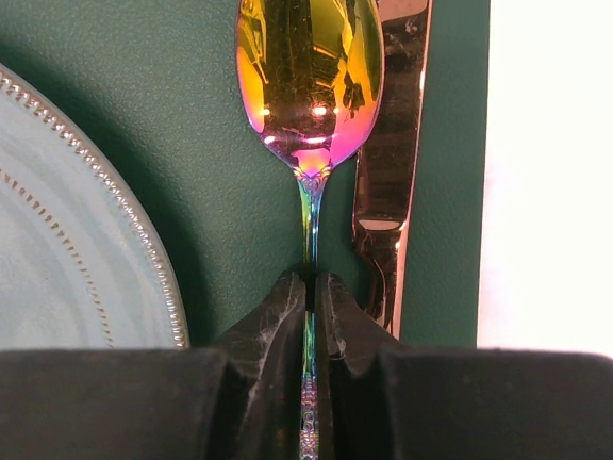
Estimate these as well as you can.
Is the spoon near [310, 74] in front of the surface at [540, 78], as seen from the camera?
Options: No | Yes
Yes
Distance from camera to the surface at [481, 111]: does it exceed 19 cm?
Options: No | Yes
No
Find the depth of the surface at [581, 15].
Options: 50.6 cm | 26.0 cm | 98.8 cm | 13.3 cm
13.3 cm
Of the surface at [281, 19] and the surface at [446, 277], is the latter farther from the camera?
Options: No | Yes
Yes
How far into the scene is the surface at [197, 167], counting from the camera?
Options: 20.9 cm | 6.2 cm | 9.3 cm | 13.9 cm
13.9 cm
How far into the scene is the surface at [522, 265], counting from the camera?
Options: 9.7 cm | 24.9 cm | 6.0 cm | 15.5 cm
15.5 cm
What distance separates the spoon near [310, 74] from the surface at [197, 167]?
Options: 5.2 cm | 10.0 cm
5.2 cm
